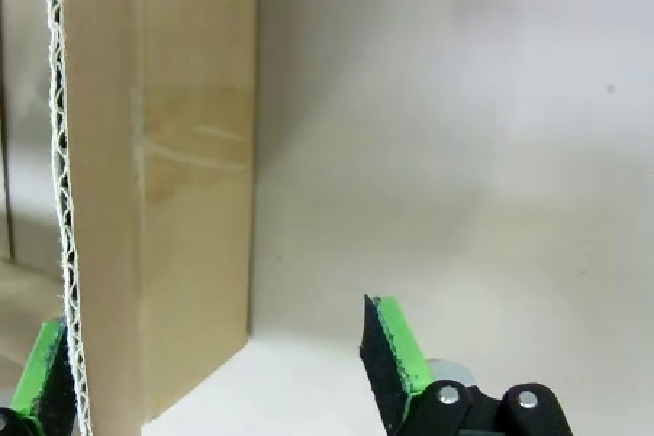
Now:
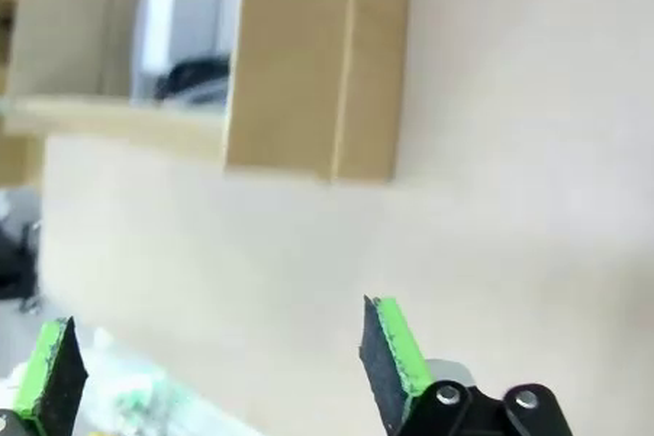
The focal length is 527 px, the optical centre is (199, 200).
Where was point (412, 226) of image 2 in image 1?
[287, 400]
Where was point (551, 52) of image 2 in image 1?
[528, 157]
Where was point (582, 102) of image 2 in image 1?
[574, 247]
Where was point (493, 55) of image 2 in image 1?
[419, 155]
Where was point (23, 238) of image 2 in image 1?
out of view
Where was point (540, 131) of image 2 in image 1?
[496, 290]
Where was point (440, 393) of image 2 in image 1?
on the gripper
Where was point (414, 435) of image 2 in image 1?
on the gripper
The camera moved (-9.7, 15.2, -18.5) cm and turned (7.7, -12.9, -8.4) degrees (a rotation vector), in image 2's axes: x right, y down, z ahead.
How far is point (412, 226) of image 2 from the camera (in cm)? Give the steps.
Match in image 1: (287, 400)
Lens distortion: too large to triangulate
Depth ≈ 45.7 cm
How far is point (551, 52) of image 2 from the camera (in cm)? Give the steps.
Match in image 1: (528, 157)
Lens distortion: too large to triangulate
Depth ≈ 35.2 cm
